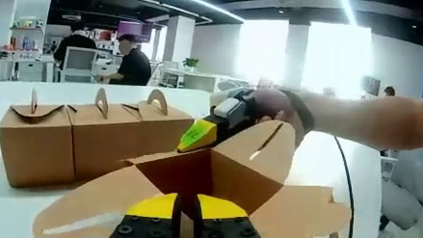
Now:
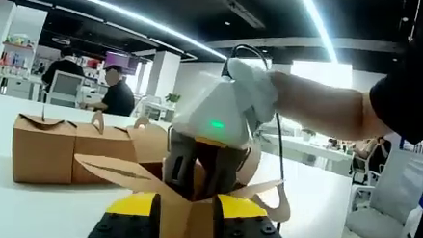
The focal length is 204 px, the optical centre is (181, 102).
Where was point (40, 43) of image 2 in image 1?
[50, 22]
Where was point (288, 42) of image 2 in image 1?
[305, 3]
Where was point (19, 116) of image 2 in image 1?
[9, 109]
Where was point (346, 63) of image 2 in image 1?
[365, 26]
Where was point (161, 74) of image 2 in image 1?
[176, 39]
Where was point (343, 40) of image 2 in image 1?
[361, 3]
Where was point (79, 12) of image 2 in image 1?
out of view
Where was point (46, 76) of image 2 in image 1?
[58, 54]
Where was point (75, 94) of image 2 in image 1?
[90, 68]
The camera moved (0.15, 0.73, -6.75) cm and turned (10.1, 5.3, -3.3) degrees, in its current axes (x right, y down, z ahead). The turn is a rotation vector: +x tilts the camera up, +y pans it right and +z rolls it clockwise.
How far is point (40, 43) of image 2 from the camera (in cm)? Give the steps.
Same point in image 1: (50, 22)
Lens distortion: too large to triangulate
Depth ≈ 449.0 cm
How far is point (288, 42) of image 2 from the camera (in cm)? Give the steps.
Same point in image 1: (305, 3)
Lens distortion: too large to triangulate
Depth ≈ 353.3 cm
